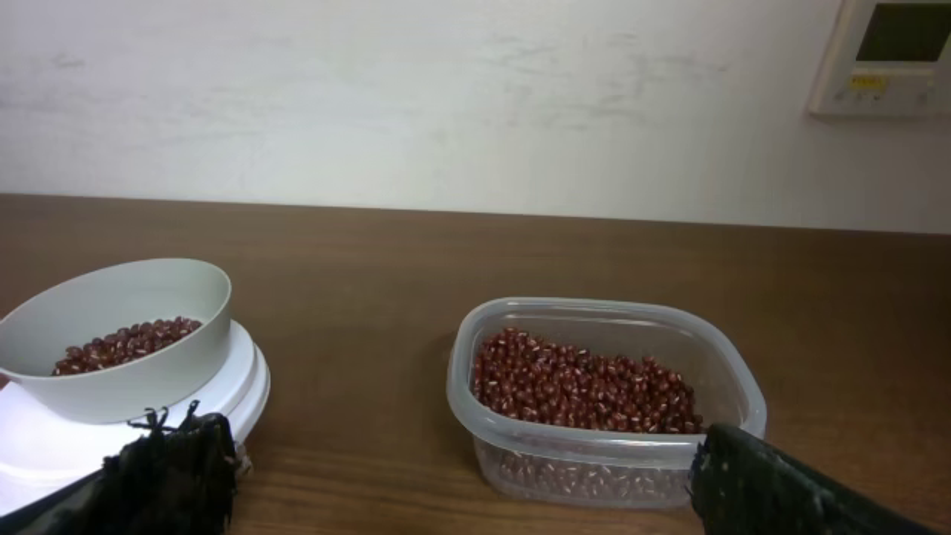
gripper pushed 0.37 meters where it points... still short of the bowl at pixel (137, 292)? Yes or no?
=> No
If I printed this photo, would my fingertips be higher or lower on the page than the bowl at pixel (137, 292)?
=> Lower
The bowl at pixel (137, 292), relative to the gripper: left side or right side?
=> Left
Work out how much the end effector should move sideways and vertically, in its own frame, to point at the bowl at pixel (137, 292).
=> Left by 0.231 meters, down by 0.081 meters
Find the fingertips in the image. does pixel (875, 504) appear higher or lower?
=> Lower
